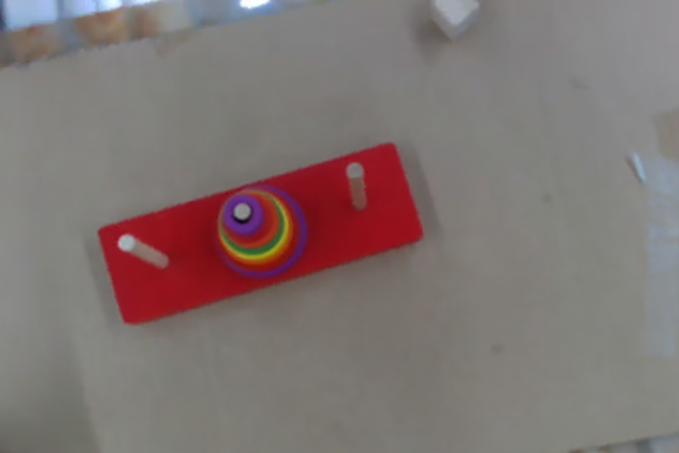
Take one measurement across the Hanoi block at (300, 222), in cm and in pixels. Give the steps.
Actual size ≈ 17.6 cm
Edge pixels: (111, 278), (407, 191)
Apparent size = sqrt((407 - 111)^2 + (278 - 191)^2) = 309 px
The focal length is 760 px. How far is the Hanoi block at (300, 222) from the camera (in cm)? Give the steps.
Distance = focal length * actual size / apparent size = 760 * 17.6 / 309 = 43.3 cm
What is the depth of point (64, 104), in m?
0.453
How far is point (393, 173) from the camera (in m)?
0.437
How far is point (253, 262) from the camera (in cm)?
40.6
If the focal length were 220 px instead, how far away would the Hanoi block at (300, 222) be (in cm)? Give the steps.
Distance = focal length * actual size / apparent size = 220 * 17.6 / 309 = 12.5 cm
